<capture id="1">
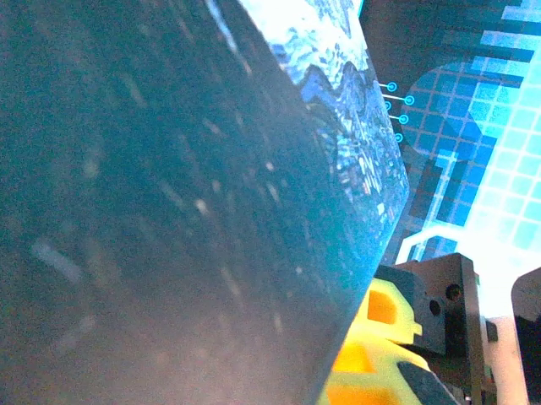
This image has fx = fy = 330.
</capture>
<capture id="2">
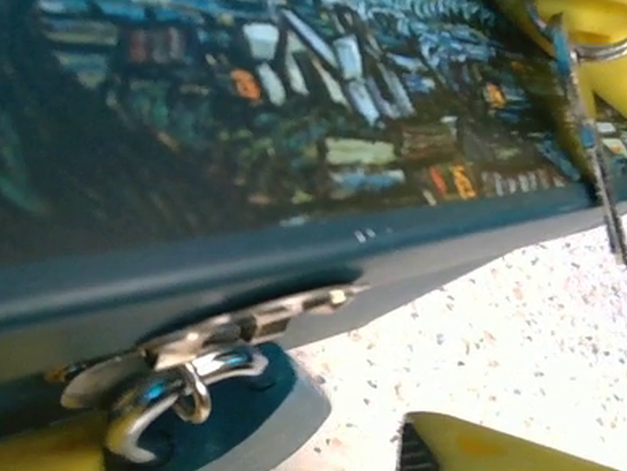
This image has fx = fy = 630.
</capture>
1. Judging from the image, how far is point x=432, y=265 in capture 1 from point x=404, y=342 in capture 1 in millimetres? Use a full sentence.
Taking depth into account, point x=432, y=265 in capture 1 and point x=404, y=342 in capture 1 are 44 mm apart.
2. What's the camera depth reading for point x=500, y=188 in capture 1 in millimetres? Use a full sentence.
From the look of it, point x=500, y=188 in capture 1 is 604 mm from the camera.
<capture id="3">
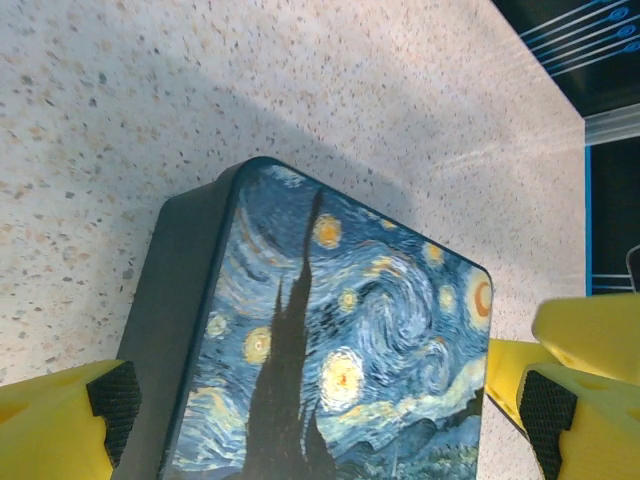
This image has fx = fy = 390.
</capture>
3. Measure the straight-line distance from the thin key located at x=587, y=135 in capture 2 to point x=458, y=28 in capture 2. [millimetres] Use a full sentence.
In the real scene, the thin key located at x=587, y=135 in capture 2 and point x=458, y=28 in capture 2 are separated by 20 mm, point to point.
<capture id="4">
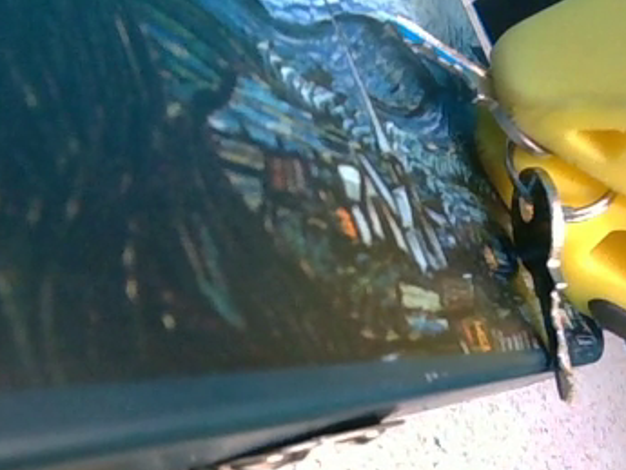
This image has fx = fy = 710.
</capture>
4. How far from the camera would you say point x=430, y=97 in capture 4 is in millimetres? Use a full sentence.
Seen from the camera, point x=430, y=97 in capture 4 lies at a depth of 94 mm.
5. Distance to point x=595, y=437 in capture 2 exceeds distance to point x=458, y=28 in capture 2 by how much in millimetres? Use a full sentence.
Point x=595, y=437 in capture 2 is farther from the camera than point x=458, y=28 in capture 2 by 113 mm.
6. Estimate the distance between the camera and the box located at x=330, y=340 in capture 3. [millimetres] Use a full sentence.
The distance between the lens and the box located at x=330, y=340 in capture 3 is 141 mm.
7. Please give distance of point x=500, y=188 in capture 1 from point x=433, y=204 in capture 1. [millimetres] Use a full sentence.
In the real scene, point x=500, y=188 in capture 1 and point x=433, y=204 in capture 1 are separated by 116 mm, point to point.
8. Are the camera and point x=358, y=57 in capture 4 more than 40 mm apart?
yes
